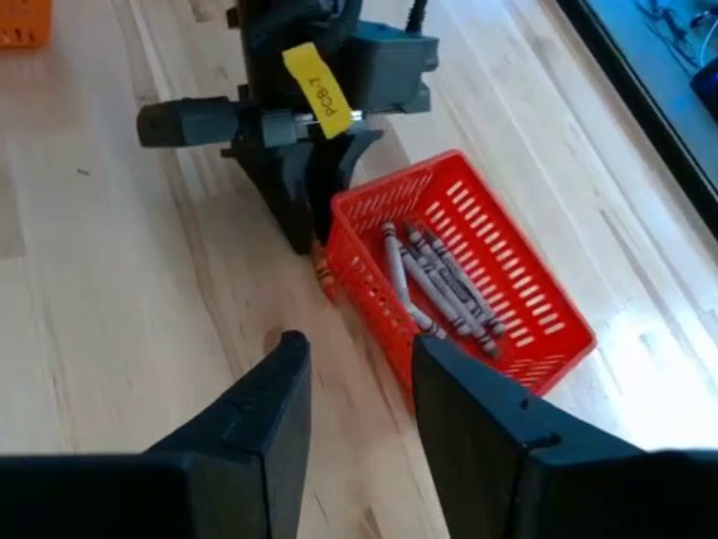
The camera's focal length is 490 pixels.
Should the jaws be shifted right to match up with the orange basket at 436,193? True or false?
True
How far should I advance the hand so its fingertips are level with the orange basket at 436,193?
0.248 meters
